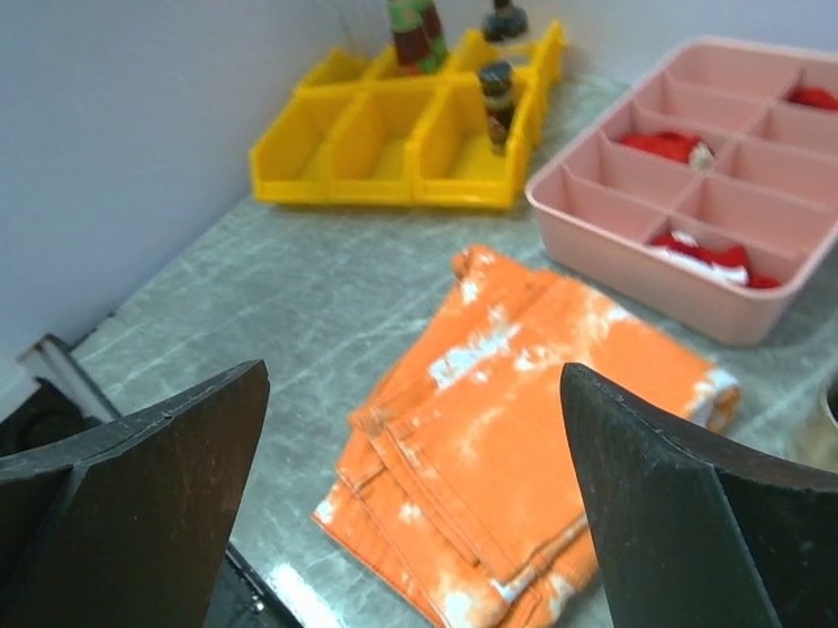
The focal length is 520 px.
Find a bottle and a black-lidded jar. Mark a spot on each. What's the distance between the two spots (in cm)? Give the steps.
Bottle: at (414, 51), depth ≈ 68.6 cm
Black-lidded jar: at (495, 75), depth ≈ 58.4 cm
Gap in the image plane ≈ 12.4 cm
Depth gap = 68.6 - 58.4 = 10.2 cm
Distance = √(gap in the image plane² + depth gap²) = √(12.4² + 10.2²) = 16.1 cm
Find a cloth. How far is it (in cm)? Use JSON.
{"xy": [455, 497], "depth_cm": 37.8}
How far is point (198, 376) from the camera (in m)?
0.571
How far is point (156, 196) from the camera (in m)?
0.717
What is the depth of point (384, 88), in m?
0.693
